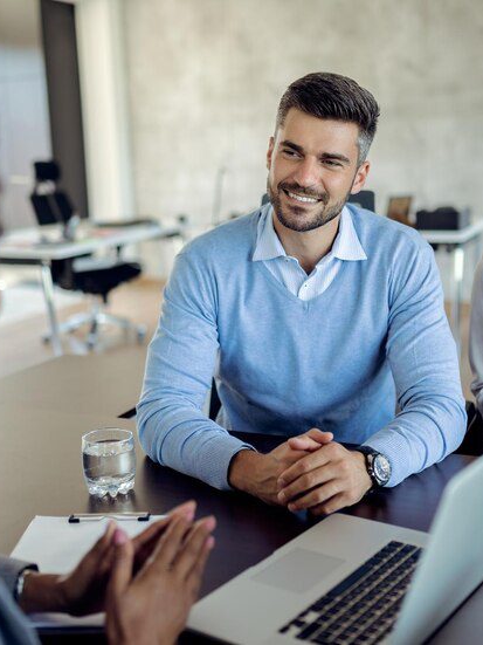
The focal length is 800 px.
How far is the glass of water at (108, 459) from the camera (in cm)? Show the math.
Edges: (108, 428), (108, 499)
Actual size ≈ 11.3 cm
Size in the image = 499 - 428 = 71 px
Distance = focal length * actual size / size in the image = 800 * 11.3 / 71 = 127.3 cm
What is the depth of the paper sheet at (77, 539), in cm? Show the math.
Edges: (10, 556), (166, 515)
Actual size ≈ 22.5 cm
Size in the image = sqrt((166 - 10)^2 + (556 - 515)^2) = 161 px
Distance = focal length * actual size / size in the image = 800 * 22.5 / 161 = 111.8 cm
